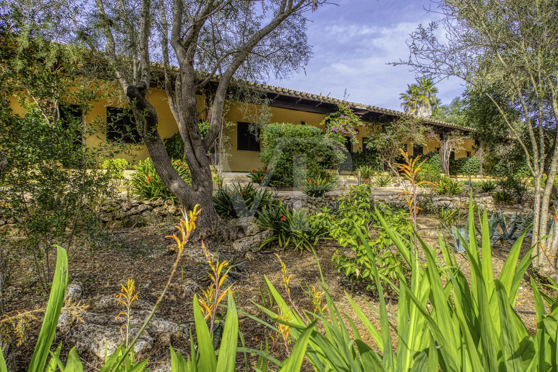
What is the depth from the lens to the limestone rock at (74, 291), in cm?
244.7
